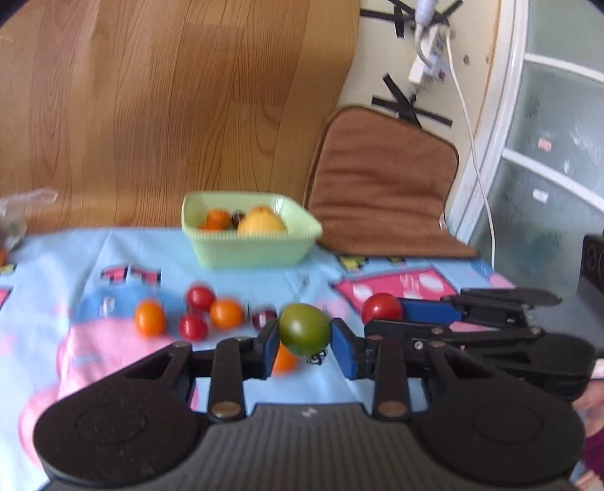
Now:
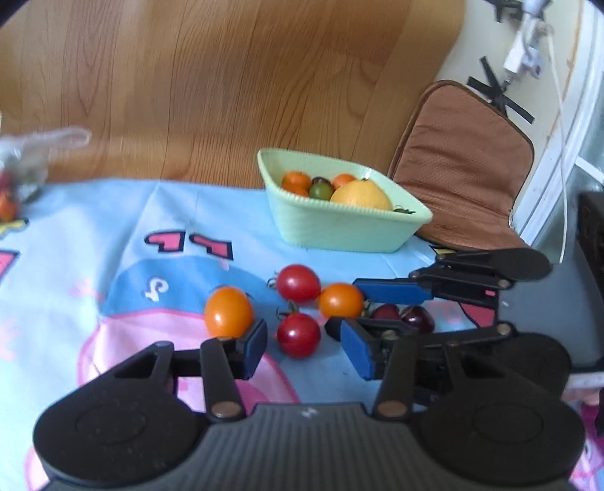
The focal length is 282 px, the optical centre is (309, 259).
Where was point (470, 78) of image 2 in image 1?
[373, 98]
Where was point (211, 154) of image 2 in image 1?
[151, 201]
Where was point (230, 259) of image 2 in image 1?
[158, 282]
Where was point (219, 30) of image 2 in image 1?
[145, 98]
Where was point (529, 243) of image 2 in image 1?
[466, 241]
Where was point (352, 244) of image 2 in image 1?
[253, 263]
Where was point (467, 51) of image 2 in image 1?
[368, 73]
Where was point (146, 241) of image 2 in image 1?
[101, 274]
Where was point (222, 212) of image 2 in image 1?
[157, 249]
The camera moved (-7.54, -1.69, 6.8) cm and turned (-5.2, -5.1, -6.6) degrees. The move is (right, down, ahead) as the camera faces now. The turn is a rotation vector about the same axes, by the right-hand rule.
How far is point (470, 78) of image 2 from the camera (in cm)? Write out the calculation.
Same point in image 1: (373, 98)
Lens distortion: too large to triangulate
Depth by eye ≈ 34.1 cm
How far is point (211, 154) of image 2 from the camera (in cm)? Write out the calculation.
Same point in image 1: (151, 201)
Lens distortion: too large to triangulate
Depth by eye ≈ 34.2 cm
